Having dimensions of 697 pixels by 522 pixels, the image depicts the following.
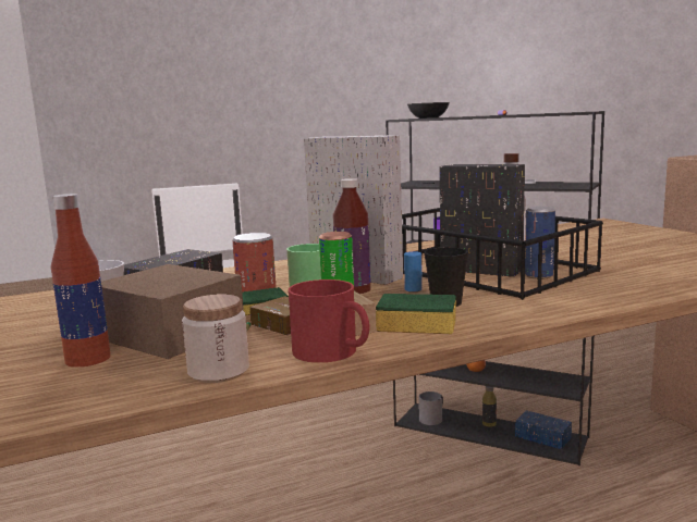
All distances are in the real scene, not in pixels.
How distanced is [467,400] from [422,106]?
1.217 m

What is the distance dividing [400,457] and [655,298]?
1325mm

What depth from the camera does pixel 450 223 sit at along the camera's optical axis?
127.3 cm

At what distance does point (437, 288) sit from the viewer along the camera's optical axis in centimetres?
104.8

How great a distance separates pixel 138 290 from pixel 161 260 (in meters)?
0.315

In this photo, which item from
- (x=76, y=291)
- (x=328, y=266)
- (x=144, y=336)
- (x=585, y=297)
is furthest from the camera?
(x=585, y=297)

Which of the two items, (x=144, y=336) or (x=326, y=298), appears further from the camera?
(x=144, y=336)

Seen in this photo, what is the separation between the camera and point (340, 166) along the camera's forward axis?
1223mm

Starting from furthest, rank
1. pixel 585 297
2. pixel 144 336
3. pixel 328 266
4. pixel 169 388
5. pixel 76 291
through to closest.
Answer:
pixel 585 297 → pixel 328 266 → pixel 144 336 → pixel 76 291 → pixel 169 388

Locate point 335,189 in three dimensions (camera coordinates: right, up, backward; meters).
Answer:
(-0.025, 0.140, -1.241)

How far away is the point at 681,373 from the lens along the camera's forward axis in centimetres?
229.1

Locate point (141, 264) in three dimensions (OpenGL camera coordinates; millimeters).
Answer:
(-387, -7, -1180)

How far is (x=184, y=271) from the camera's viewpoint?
101.2 cm

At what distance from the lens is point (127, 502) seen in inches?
78.08

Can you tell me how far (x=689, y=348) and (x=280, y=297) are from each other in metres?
1.789

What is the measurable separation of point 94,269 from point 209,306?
0.190 meters

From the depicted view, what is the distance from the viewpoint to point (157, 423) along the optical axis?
2.379ft

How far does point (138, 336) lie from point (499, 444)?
164.8 centimetres

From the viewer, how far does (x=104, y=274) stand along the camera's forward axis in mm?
1041

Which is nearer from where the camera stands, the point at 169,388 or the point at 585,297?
the point at 169,388

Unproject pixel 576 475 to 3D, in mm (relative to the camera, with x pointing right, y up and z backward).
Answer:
(731, -689, -2027)

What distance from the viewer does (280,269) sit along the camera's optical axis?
4.520 feet
